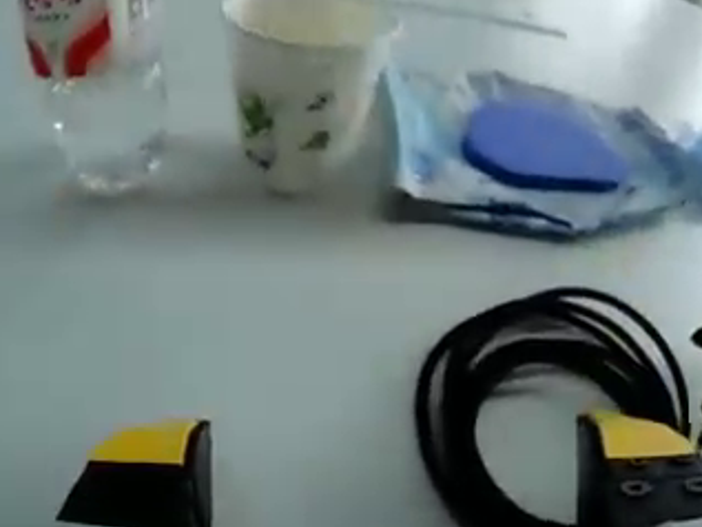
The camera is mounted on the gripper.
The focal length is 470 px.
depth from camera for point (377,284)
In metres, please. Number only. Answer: 0.190
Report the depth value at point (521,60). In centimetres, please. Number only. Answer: 35.1
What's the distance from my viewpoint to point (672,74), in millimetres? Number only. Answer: 426
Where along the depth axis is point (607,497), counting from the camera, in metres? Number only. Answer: 0.066
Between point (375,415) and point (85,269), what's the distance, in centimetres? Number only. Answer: 13.0
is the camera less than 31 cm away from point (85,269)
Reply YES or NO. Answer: YES
